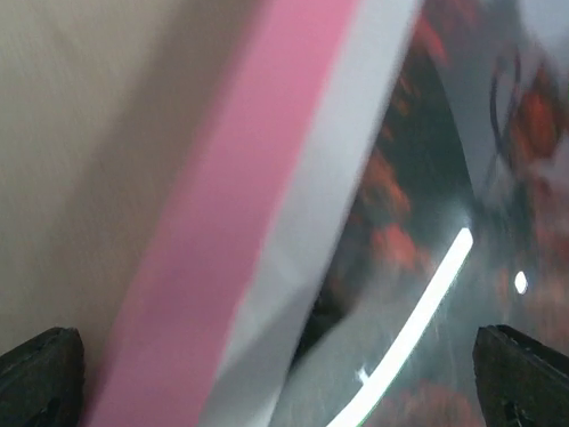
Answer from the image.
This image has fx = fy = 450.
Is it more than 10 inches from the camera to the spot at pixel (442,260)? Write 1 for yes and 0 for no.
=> 0
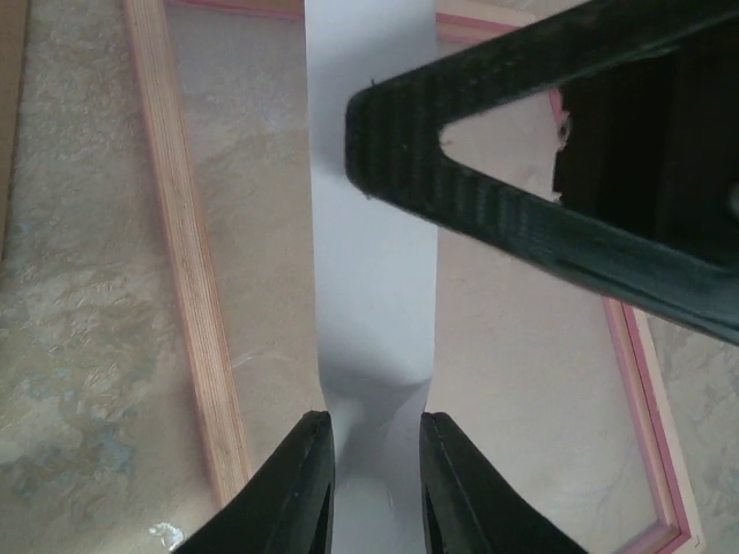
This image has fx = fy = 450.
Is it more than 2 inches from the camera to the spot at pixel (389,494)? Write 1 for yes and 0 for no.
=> 1
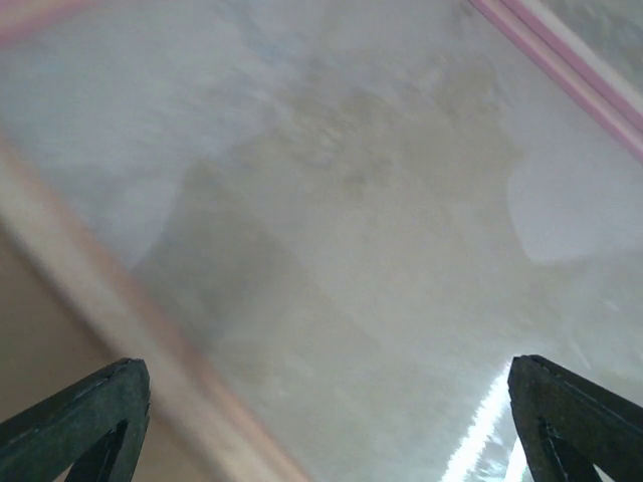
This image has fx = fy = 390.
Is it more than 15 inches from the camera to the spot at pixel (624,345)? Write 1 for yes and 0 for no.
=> 0
